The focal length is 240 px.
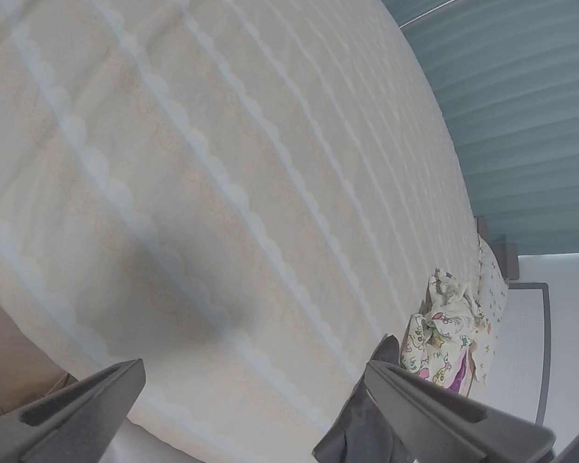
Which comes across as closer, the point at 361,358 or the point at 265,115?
the point at 265,115

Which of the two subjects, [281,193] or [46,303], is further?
[281,193]

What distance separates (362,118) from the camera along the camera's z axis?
37.2cm

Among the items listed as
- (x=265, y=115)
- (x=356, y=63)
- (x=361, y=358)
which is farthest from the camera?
(x=356, y=63)

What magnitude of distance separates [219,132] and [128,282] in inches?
5.48

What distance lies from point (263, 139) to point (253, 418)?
0.851 ft

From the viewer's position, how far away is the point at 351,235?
30.4 cm

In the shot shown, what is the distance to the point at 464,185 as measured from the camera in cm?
113.5

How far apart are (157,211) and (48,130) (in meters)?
0.094

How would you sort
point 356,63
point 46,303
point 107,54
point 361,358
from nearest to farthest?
point 46,303, point 107,54, point 361,358, point 356,63

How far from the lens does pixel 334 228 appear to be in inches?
11.00

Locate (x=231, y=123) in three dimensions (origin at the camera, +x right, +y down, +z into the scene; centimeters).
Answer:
(-4.9, -9.6, 20.0)

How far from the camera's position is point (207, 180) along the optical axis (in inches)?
7.02

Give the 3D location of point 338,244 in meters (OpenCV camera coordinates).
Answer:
(0.057, 0.015, 0.283)

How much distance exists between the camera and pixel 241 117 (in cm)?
20.9

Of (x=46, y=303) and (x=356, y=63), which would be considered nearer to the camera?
(x=46, y=303)

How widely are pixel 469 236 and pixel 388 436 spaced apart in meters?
1.072

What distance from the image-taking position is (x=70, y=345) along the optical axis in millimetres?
102

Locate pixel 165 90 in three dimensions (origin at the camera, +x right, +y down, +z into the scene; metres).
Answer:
(-0.094, -0.115, 0.161)

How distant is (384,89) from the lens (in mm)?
478

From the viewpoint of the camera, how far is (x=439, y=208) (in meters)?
0.647

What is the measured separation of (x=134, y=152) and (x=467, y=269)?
1.188 m

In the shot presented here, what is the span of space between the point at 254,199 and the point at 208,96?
0.330 ft
